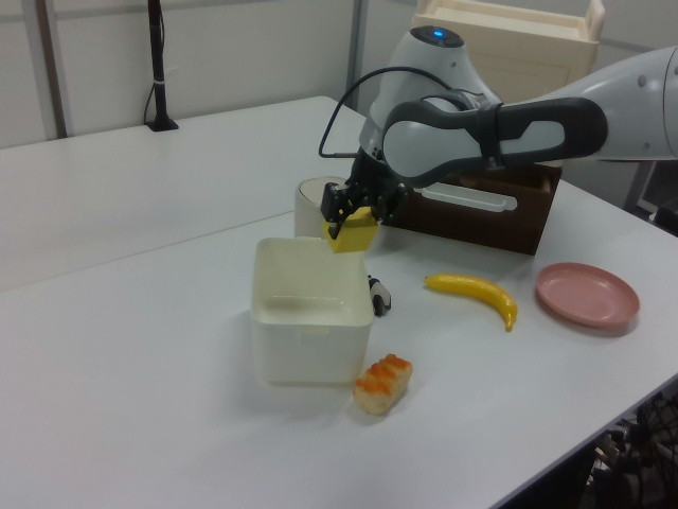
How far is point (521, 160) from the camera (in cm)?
67.3
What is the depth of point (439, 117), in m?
0.711
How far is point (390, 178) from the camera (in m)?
0.918
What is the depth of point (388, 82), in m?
0.828
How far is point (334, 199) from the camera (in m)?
0.945
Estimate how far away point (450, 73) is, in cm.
78.9
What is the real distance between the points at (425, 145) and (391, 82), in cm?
14.5
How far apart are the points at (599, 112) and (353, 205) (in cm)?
41.8
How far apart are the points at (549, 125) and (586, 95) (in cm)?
4.3
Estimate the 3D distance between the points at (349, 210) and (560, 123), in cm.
39.6
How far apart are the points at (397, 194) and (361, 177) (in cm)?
9.6
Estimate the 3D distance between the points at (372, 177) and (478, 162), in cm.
24.0
